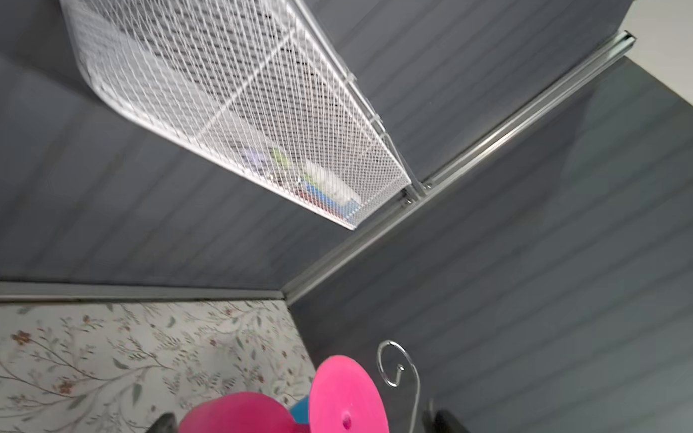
[request] Give me the range from the camera to the spot at pixel (409,113).
[reply] about 59.5 cm
[request] Tell me the distance from the viewpoint to the spot at pixel (369,339).
[reply] about 88.1 cm
[request] How far back from the lens is the spot at pixel (686,115)?
[reply] about 74.0 cm
[request] Taking 8 cm as the threshold, is the spot at pixel (155,11) beyond it from the camera?
[reply] yes
[request] how far away is the spot at pixel (618,80) from the camera in this shot
[reply] about 79.4 cm
[request] how far away is the spot at pixel (293,63) from the camera in this shot
[reply] about 22.6 cm
